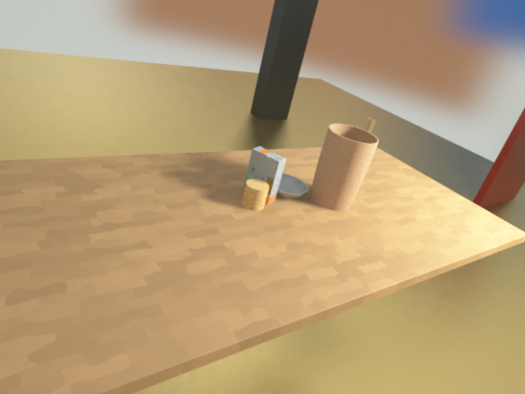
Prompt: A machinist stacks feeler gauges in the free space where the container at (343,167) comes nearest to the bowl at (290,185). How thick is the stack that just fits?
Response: 1.3 centimetres

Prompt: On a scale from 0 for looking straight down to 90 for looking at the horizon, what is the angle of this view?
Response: 62 degrees

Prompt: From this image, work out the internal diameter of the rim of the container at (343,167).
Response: 12.6 centimetres

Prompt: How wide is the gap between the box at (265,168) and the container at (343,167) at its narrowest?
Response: 11.1 centimetres

